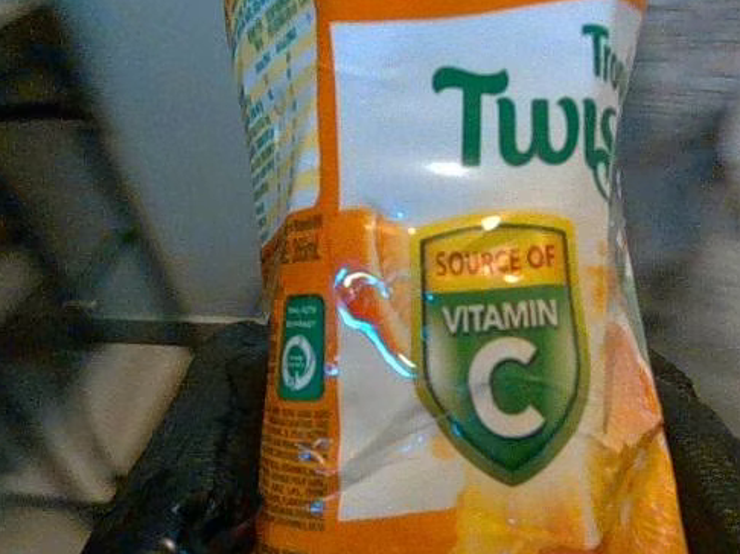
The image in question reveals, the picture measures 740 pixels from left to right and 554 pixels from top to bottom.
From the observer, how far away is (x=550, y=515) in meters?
0.057

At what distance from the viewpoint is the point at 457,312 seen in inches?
2.35

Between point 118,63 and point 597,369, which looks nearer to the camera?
point 597,369

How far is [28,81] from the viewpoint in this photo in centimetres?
84.2

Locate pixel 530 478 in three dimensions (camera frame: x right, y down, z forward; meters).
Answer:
(0.015, 0.019, 0.057)

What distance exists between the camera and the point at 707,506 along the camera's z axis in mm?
60

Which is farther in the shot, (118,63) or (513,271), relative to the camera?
(118,63)

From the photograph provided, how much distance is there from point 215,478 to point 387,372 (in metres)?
0.020

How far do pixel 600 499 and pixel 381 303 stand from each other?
2.8cm

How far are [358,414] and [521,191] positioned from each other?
2.7cm

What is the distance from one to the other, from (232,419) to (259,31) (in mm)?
44

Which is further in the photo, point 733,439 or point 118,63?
point 118,63

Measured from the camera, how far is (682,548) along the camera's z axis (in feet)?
0.193

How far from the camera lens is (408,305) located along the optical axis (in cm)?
6.0

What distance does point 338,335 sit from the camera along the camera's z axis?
6.1 cm

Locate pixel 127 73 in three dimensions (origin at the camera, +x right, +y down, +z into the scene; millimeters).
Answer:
(-333, -278, 866)

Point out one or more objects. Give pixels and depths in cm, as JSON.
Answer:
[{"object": "bottle", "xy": [460, 327], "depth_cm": 6.0}]

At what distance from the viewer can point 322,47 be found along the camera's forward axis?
64mm
